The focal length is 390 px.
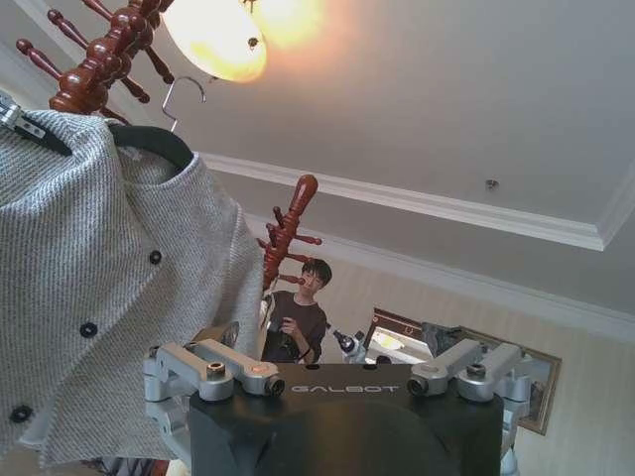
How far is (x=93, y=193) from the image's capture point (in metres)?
0.452

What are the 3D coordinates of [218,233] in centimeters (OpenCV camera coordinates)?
(-15.5, -1.2, 63.9)

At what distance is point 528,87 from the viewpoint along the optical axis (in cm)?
182.5

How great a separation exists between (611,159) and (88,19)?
3516 millimetres

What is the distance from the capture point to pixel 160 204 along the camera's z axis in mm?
555

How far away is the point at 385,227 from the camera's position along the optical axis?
11.542 ft

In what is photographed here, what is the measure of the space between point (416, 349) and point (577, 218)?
65.93 inches

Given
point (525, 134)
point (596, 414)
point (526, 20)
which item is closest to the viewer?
point (526, 20)

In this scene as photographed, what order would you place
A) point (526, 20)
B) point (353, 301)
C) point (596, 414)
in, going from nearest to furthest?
1. point (526, 20)
2. point (596, 414)
3. point (353, 301)

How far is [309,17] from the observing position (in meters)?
1.999

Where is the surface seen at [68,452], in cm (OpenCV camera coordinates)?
(-31.4, 27.3, 49.6)

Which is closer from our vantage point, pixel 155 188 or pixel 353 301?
pixel 155 188

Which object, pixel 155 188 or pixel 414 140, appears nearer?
pixel 155 188

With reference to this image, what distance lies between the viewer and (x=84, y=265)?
45.7 cm

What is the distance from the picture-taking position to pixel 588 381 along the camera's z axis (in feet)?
9.844

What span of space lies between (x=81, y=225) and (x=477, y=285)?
3662 millimetres

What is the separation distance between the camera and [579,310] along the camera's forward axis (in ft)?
10.639

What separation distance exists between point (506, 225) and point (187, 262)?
2.651 metres

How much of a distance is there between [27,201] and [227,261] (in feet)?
0.997

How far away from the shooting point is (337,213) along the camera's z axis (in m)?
3.680

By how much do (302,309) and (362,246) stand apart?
6.296 ft

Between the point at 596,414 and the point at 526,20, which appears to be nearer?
the point at 526,20

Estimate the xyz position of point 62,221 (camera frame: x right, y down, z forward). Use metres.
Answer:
(-0.281, -0.022, 0.431)
